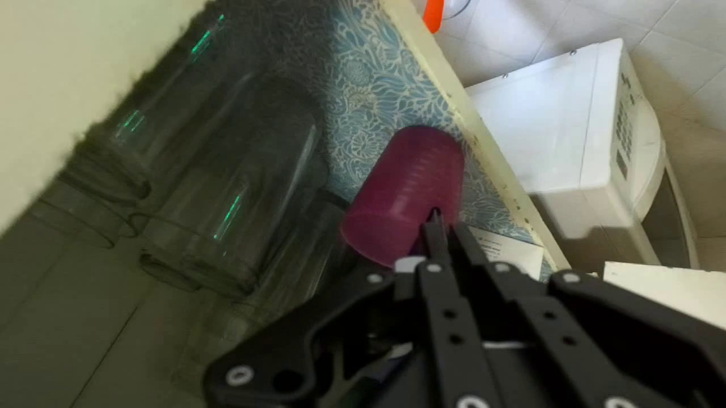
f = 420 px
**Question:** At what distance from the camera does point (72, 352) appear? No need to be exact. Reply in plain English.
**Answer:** Its depth is about 365 millimeters.

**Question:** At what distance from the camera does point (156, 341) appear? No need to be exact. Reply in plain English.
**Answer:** Its depth is about 412 millimeters.

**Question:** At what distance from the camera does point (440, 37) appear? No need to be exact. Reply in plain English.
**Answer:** Its depth is about 645 millimeters.

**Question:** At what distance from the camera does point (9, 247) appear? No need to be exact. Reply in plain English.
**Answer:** Its depth is about 340 millimeters.

